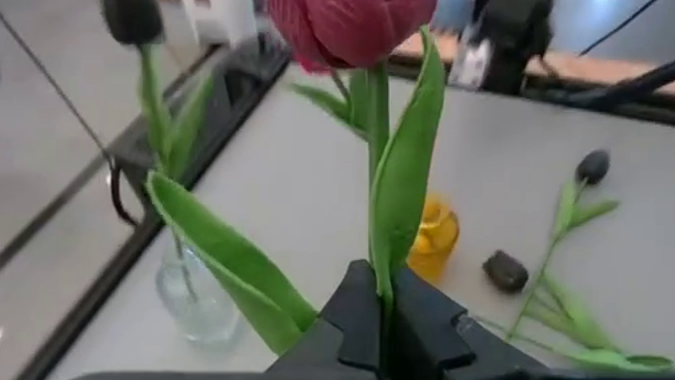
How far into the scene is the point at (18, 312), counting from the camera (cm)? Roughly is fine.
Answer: Approximately 143 centimeters.
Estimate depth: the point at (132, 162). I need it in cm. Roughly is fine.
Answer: Somewhere near 104 centimeters.
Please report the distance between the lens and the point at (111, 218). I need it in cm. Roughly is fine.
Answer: 170 centimeters or so.
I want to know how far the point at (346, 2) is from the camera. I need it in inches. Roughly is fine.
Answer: 4 inches.
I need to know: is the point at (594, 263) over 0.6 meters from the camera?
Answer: no
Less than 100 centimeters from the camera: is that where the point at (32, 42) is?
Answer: no
